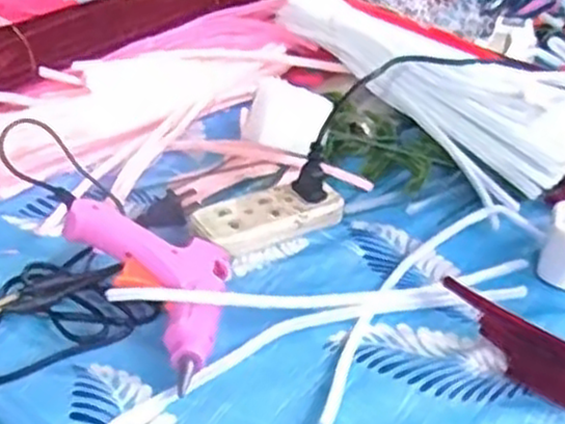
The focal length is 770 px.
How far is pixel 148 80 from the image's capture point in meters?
0.64

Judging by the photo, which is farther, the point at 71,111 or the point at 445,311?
the point at 71,111

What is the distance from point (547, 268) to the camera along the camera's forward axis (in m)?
0.54

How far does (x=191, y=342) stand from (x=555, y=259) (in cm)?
26.4

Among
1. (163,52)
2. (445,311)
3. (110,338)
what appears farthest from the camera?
(163,52)

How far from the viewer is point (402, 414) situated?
431mm

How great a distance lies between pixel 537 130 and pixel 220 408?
325 mm

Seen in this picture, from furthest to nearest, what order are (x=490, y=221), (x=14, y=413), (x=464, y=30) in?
(x=464, y=30) > (x=490, y=221) > (x=14, y=413)

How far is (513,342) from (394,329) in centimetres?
7.2

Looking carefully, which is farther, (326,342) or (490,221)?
(490,221)

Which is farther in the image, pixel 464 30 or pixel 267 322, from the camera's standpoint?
pixel 464 30

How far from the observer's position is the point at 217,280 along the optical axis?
48.3 centimetres

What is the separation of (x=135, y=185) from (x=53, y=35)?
0.15m

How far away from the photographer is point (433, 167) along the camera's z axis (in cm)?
63.0

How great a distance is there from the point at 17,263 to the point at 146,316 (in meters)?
0.10

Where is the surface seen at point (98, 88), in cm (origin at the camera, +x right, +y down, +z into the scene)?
(-14.8, -9.9, 62.0)

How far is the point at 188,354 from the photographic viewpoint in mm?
435

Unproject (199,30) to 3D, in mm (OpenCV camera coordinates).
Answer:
(-73, -161, 687)

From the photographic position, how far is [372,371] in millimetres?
455

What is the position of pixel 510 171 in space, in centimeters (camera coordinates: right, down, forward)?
(17.7, -3.1, 60.5)

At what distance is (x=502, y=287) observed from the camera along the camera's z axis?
1.737 feet

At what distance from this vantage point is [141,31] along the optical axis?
661 millimetres

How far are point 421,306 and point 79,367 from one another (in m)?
0.22
